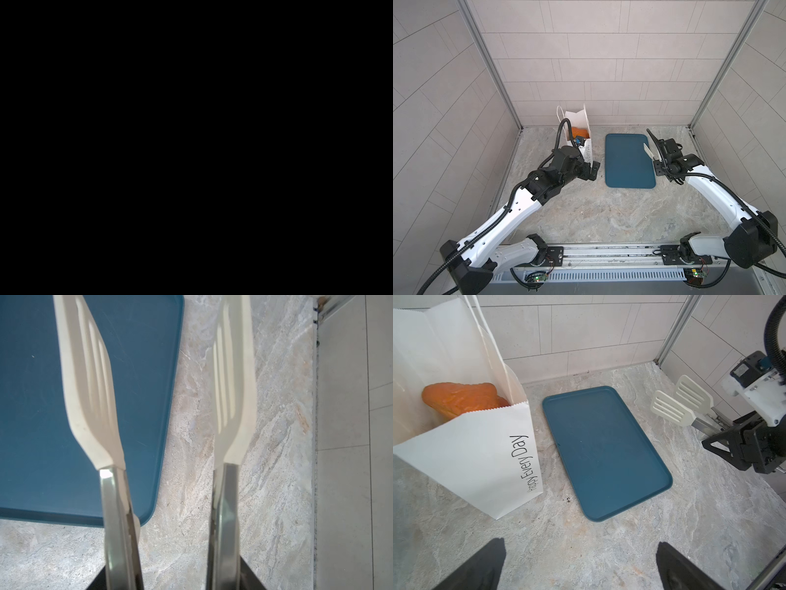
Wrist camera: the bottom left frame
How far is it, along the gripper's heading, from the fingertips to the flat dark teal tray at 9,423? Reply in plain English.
Along the tool axis, the flat dark teal tray at 9,423 sits beyond the tool tip by 15.6cm.
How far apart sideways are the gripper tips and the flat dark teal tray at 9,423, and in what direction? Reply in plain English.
Measured sideways from the fingers, the position of the flat dark teal tray at 9,423 is 21.5cm left.
